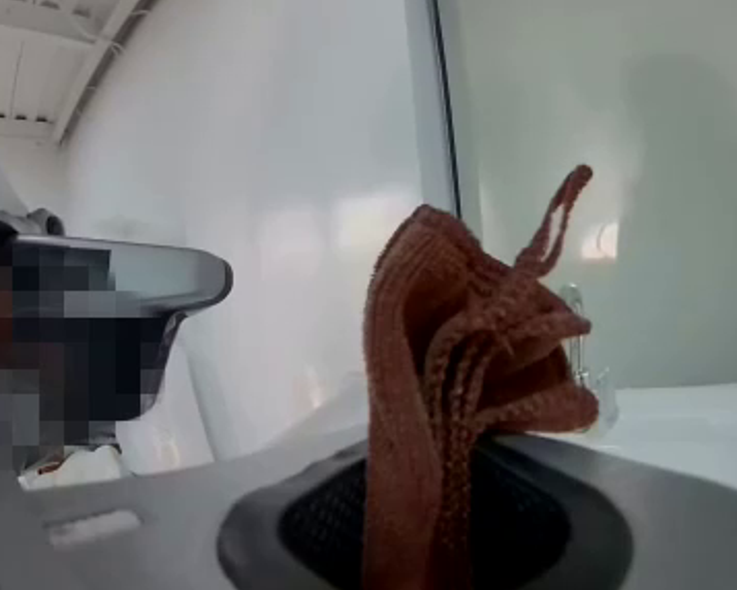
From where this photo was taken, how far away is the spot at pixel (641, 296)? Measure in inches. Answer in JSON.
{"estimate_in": 19.4}
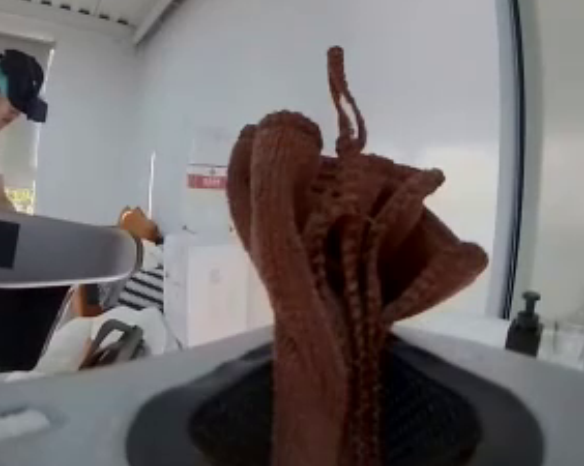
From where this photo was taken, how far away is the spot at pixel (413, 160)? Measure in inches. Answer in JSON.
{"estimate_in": 31.3}
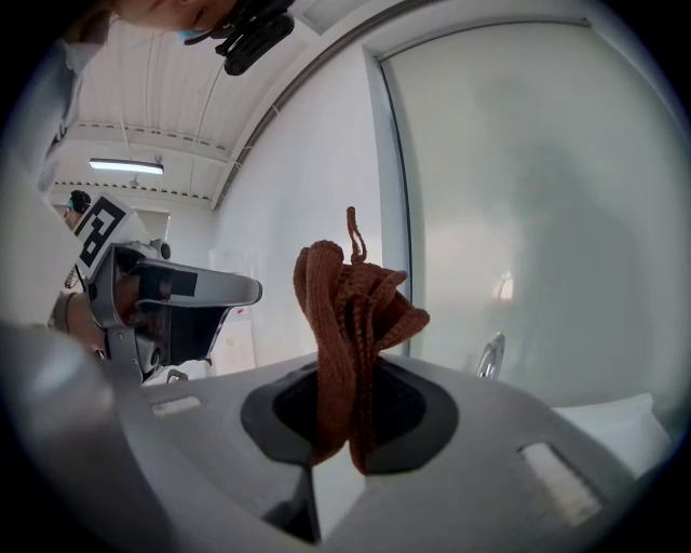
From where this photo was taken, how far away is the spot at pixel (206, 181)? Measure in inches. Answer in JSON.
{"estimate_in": 87.8}
